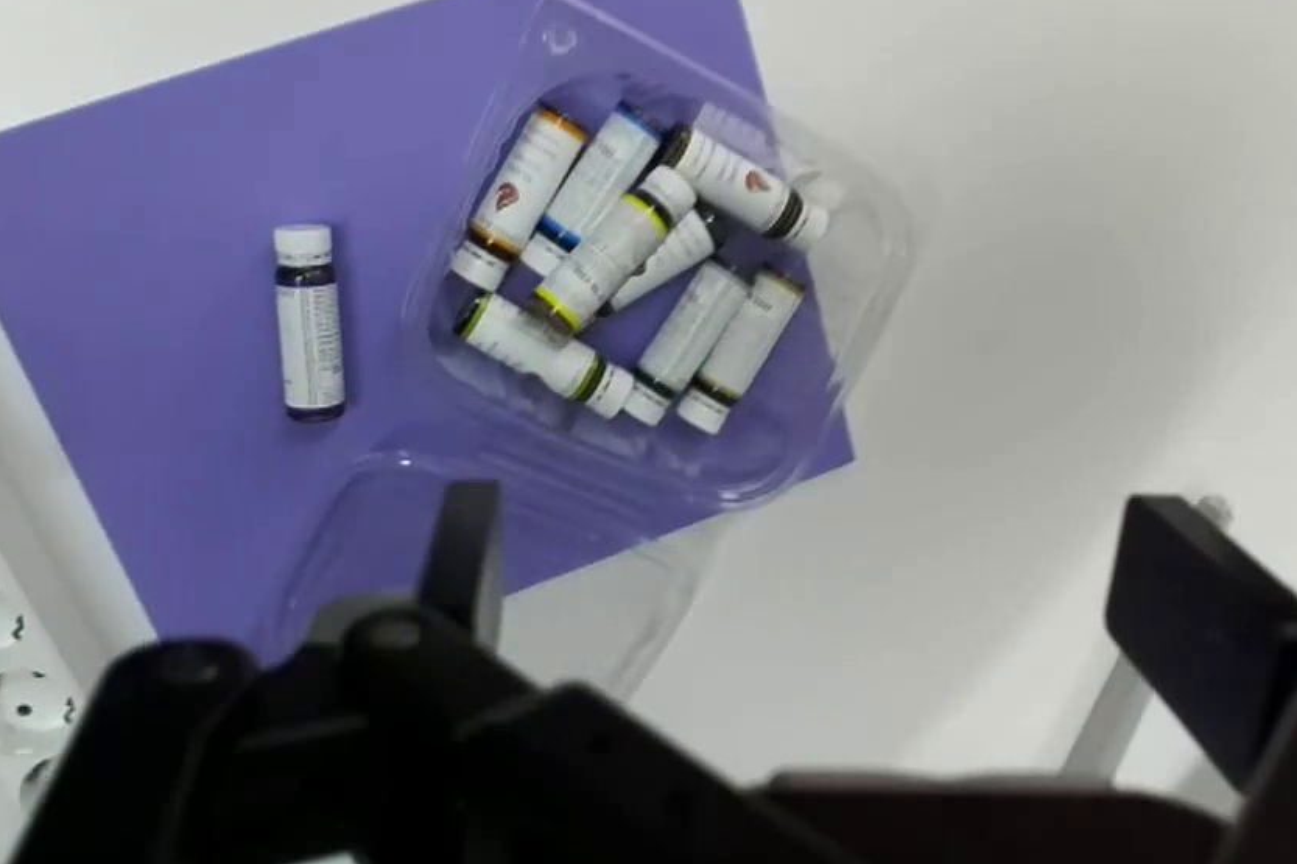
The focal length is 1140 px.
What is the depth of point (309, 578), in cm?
50.7
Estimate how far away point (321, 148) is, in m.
0.456
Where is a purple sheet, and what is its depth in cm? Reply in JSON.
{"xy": [140, 235], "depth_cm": 45.0}
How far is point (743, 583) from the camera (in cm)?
56.1
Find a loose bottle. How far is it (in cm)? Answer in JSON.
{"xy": [309, 324], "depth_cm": 45.0}
